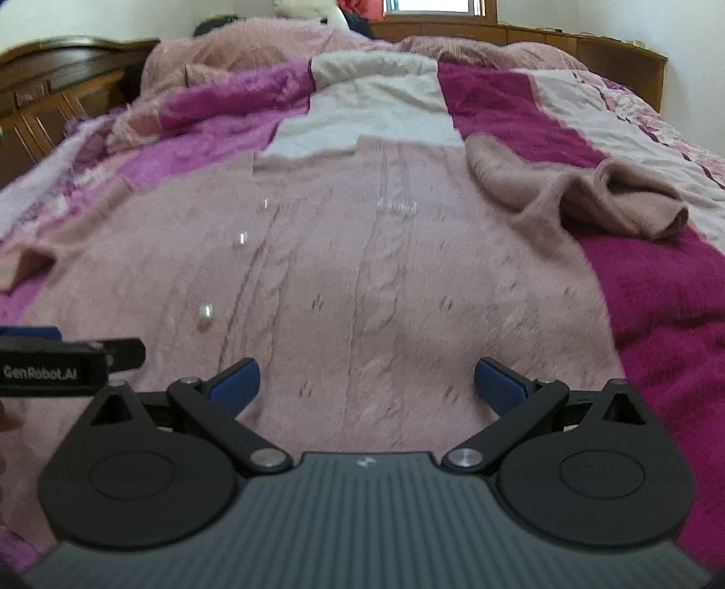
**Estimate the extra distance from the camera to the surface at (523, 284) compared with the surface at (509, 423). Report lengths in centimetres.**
roughly 10.8 centimetres

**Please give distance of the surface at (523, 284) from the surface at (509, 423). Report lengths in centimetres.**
roughly 12.4 centimetres

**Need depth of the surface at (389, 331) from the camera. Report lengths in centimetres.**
roughly 16.6 centimetres

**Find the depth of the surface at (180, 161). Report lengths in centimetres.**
roughly 48.9 centimetres

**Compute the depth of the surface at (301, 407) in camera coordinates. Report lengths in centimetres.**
roughly 14.4 centimetres

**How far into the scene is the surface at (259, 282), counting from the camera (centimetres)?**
roughly 19.7 centimetres

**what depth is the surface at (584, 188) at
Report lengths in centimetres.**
roughly 19.3 centimetres

